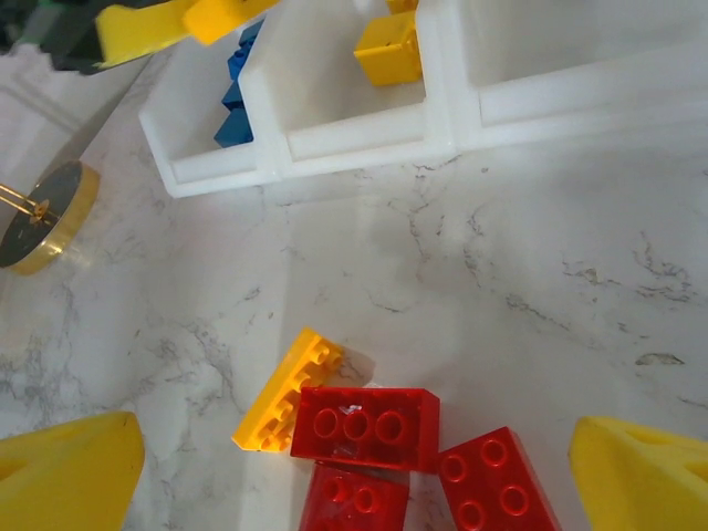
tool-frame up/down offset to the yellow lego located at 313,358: Down: 2.2 inches.
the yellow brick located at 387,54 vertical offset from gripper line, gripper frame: Up: 3.2 inches.
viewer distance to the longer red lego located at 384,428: 7.2 inches.
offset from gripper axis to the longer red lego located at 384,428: Right: 0.5 inches, down: 2.6 inches.
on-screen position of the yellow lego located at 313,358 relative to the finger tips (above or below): Above.
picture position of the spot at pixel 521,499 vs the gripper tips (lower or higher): Lower.
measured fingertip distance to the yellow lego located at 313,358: 4.8 inches.
